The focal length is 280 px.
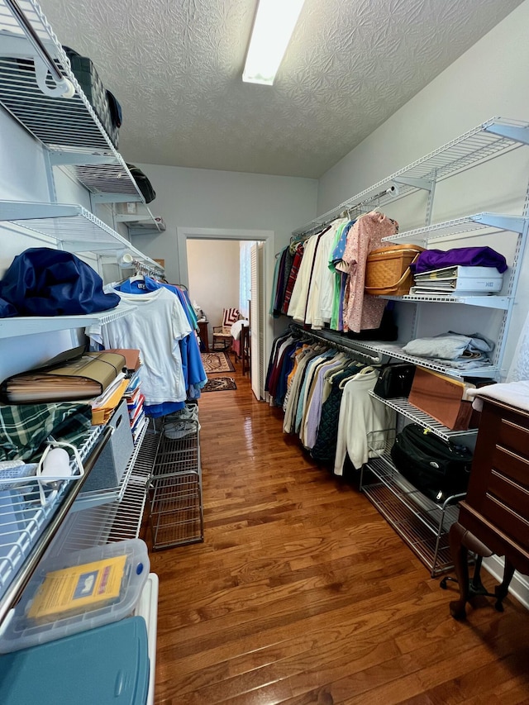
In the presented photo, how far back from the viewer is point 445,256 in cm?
132

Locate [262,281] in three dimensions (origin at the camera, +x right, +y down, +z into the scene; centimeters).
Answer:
(-3, -88, 342)

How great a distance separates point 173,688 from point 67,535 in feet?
2.33

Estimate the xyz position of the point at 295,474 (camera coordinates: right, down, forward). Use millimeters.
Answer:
(257, 1013, 2289)

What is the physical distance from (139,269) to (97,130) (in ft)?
3.39

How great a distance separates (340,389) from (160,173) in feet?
8.76

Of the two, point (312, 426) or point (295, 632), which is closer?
point (295, 632)

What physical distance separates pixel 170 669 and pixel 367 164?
3286mm

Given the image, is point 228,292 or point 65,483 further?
point 228,292

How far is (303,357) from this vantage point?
255 cm

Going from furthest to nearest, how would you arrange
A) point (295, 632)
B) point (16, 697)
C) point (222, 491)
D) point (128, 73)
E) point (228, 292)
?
1. point (228, 292)
2. point (222, 491)
3. point (128, 73)
4. point (295, 632)
5. point (16, 697)

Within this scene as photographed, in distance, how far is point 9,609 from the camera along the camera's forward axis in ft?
1.30

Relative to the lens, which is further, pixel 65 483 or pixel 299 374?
pixel 299 374

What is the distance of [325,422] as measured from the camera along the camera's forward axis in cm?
208

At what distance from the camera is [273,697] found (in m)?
1.04

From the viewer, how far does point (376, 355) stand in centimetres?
216

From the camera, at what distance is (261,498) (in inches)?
79.8

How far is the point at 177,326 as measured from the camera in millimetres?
1707

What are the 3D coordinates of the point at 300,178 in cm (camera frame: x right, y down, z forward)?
(40, -195, 309)

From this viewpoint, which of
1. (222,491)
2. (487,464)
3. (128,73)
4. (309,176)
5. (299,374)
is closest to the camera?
(487,464)

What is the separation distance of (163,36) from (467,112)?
5.21 ft

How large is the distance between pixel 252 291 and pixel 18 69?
315cm

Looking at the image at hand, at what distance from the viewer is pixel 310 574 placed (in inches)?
58.9
